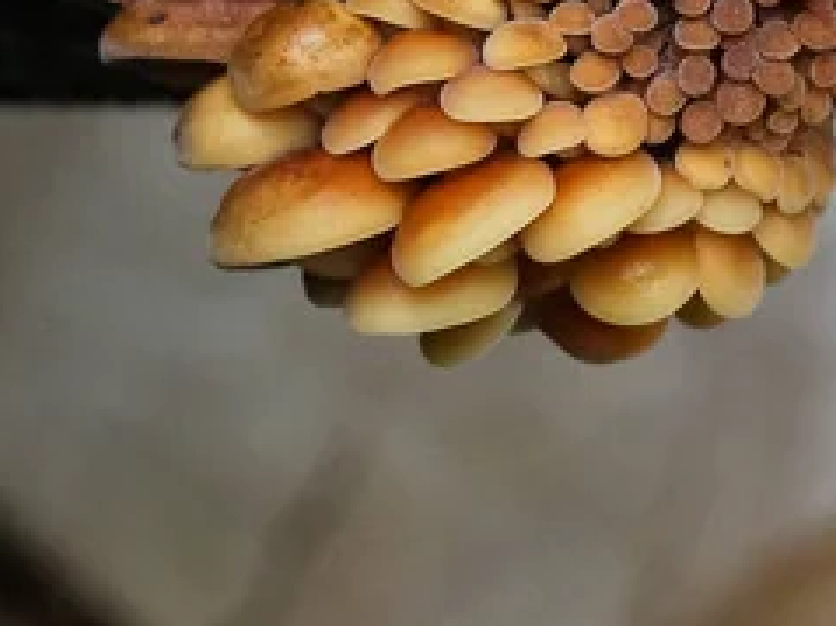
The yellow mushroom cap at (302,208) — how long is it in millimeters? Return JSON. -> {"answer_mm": 25}
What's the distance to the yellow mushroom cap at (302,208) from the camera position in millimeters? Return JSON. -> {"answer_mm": 402}
